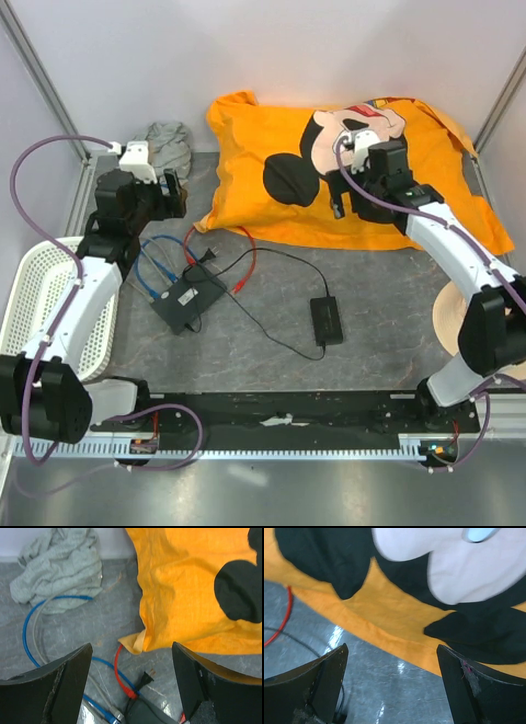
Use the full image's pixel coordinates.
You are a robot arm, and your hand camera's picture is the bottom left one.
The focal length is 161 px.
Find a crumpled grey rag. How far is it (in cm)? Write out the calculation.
Pixel: (57, 568)
Endpoints: (24, 570), (99, 558)
Size in the image = sqrt((99 - 24)^2 + (570 - 558)^2) = 76 px
Actual size: about 18.2 cm
Distance from the camera = focal length * actual size / size in the image = 161 * 18.2 / 76 = 38.6 cm
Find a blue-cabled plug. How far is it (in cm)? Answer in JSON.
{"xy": [107, 715], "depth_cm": 32.3}
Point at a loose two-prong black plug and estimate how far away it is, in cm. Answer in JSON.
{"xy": [146, 679], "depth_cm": 35.9}
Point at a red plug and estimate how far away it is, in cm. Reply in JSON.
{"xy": [132, 693], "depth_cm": 33.7}
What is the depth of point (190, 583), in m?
0.318
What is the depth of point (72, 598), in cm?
39.8
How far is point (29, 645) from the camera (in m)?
0.369
